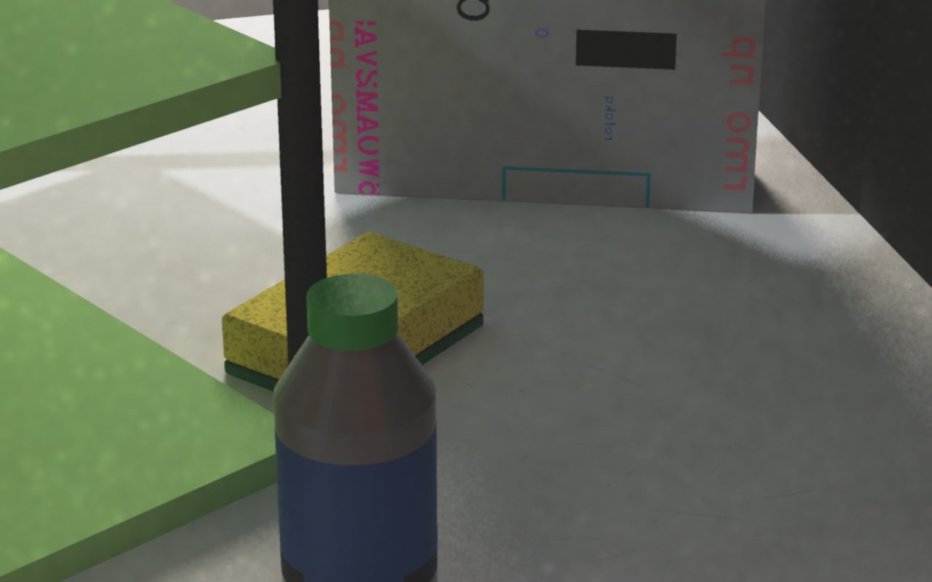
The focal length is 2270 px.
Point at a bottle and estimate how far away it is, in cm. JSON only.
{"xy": [356, 444], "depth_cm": 74.5}
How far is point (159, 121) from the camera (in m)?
0.77
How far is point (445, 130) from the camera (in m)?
1.08
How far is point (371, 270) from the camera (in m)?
0.97
